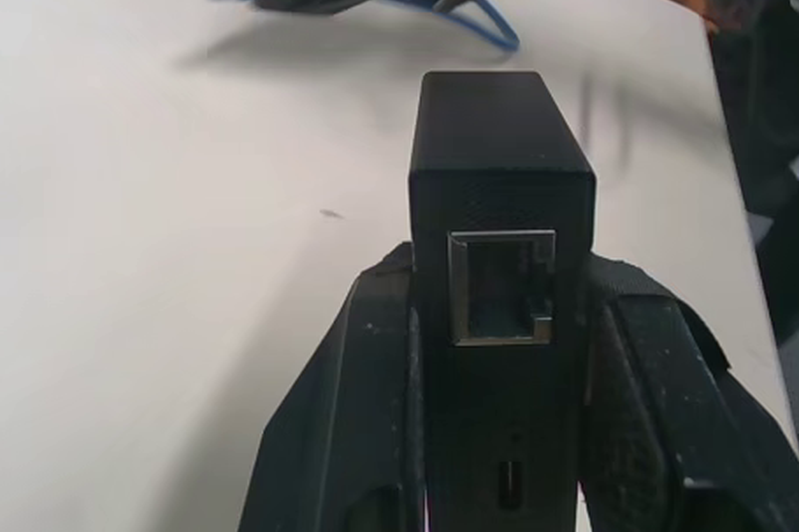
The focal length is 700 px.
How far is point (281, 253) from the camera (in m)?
0.201
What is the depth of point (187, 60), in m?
0.267
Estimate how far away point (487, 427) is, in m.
0.081
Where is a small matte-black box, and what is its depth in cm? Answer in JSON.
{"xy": [497, 262], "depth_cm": 7.6}
